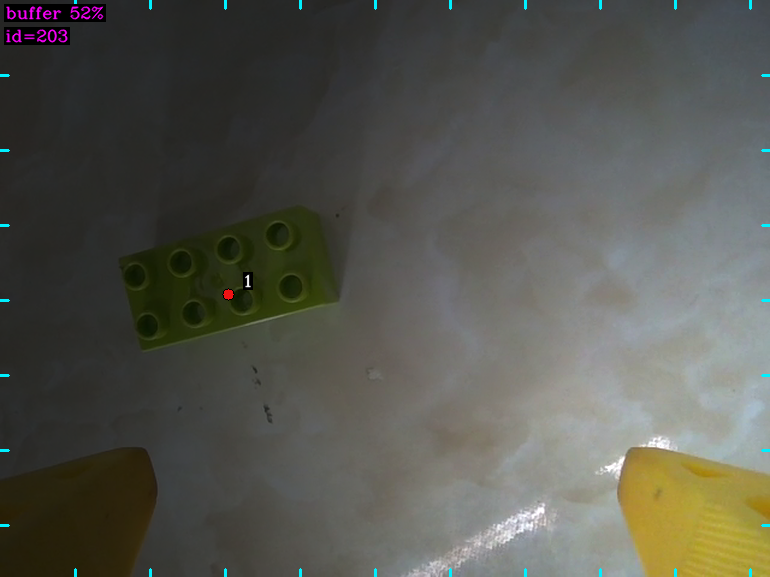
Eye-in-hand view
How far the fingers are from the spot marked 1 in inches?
3.1 inches
